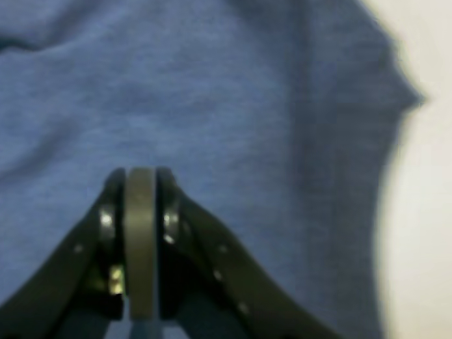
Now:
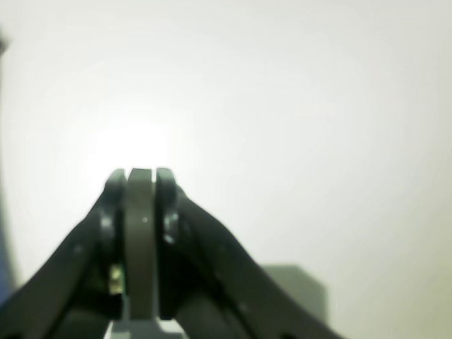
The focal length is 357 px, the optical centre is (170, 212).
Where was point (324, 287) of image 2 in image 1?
out of view
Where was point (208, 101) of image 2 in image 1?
out of view
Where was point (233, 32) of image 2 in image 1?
out of view
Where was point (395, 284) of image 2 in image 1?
out of view
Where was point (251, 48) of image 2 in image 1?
out of view
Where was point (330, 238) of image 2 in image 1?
out of view
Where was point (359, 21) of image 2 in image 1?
out of view
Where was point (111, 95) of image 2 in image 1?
out of view
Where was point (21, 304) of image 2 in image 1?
on the gripper
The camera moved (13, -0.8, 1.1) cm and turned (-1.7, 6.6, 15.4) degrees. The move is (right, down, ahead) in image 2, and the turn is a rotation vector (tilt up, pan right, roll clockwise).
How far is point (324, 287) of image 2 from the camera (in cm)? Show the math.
Match in image 1: out of view, so can't triangulate
Depth ≈ 12.0 cm
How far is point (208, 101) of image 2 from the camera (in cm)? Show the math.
Match in image 1: out of view, so can't triangulate
Depth ≈ 12.4 cm
